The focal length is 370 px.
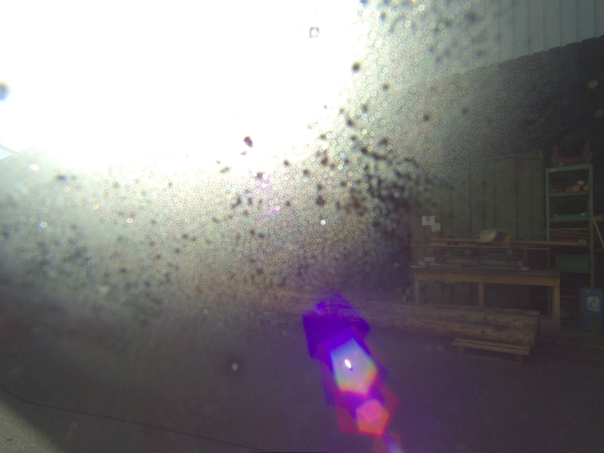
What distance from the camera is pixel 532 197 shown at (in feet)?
22.8

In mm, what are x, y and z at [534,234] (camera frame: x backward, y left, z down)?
(-6552, -4022, 135)

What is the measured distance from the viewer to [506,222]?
7184 mm

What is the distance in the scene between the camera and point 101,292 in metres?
10.4

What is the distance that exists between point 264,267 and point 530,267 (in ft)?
21.2

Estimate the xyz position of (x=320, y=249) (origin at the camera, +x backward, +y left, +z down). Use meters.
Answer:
(-9.57, -0.47, 0.57)

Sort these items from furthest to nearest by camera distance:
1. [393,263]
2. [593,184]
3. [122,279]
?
[122,279], [393,263], [593,184]

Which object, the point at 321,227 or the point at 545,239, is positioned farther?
the point at 321,227

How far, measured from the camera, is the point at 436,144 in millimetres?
8423

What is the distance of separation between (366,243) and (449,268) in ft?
18.2

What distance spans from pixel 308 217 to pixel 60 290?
7.77 meters

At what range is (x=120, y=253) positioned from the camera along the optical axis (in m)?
15.7

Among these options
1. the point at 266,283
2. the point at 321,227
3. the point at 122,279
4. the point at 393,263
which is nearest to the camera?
the point at 393,263

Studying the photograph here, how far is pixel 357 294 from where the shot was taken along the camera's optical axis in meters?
9.62

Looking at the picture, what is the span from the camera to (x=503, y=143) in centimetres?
1331

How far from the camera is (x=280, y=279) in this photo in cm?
1119

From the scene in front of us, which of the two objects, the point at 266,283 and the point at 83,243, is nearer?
the point at 266,283

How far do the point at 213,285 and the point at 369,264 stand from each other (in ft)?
15.8

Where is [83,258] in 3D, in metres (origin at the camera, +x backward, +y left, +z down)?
(-14.95, 8.98, 1.27)

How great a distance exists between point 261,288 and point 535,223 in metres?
6.86

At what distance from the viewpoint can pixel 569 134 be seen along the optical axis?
40.0 ft

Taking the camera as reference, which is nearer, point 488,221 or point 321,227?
point 488,221

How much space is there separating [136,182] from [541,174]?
2217 cm
